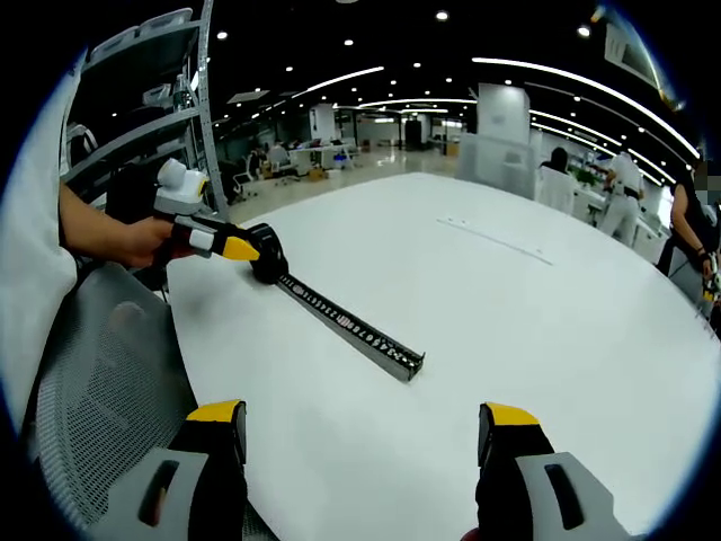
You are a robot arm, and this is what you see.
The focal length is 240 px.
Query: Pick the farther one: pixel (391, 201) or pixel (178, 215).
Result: pixel (391, 201)
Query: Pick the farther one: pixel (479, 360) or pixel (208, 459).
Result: pixel (479, 360)
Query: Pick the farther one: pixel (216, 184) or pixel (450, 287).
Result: pixel (216, 184)
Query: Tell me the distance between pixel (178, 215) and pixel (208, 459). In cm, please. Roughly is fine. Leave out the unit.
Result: 32
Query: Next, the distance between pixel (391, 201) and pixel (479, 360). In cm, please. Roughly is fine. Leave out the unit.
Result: 52
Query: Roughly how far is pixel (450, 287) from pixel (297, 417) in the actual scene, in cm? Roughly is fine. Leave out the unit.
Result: 24
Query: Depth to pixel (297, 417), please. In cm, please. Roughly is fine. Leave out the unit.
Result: 18
